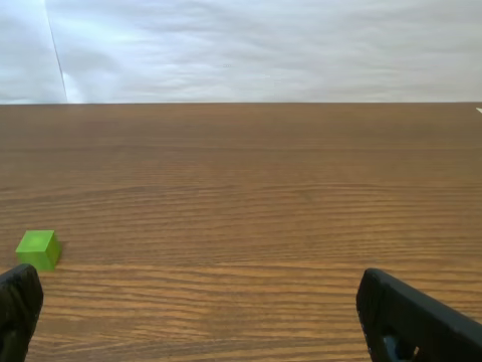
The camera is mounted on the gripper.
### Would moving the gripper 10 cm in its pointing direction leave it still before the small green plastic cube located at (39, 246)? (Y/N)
Y.

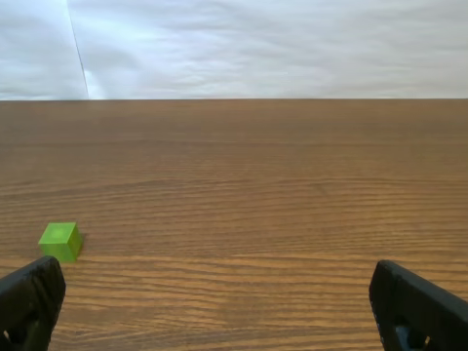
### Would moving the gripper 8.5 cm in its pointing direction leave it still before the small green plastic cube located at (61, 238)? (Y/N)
Y.

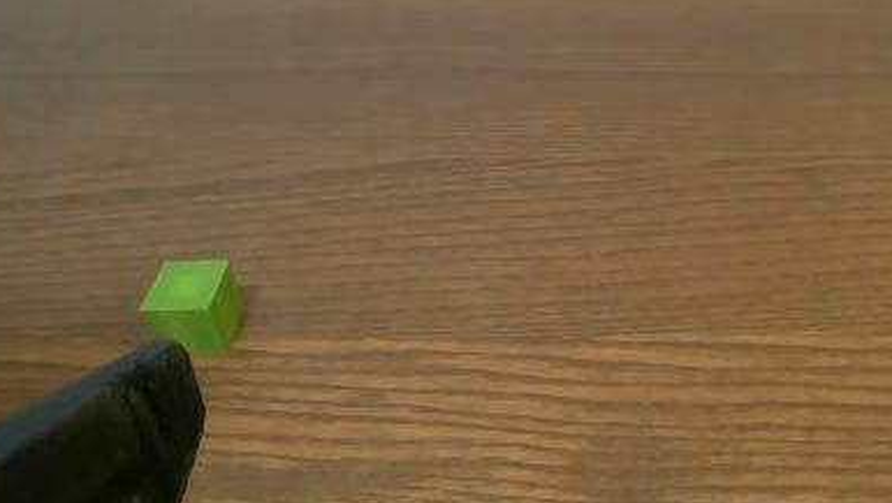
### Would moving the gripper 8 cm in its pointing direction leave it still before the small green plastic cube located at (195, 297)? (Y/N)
Y.

